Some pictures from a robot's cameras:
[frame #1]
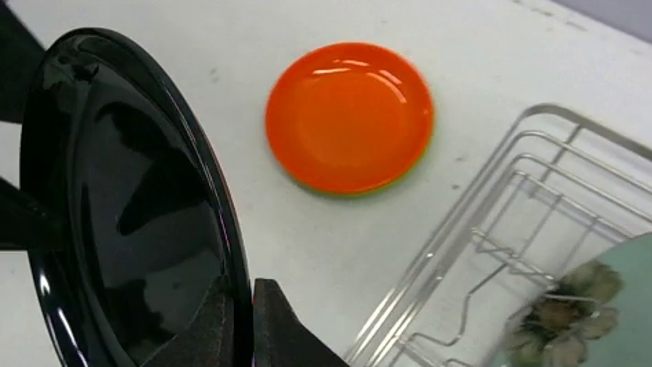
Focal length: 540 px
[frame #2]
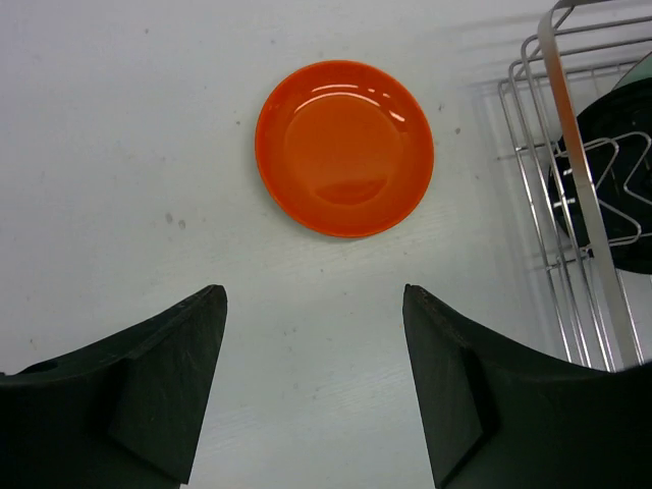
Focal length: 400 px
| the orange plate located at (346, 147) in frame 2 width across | 0.152 m |
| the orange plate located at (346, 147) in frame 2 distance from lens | 0.346 m |
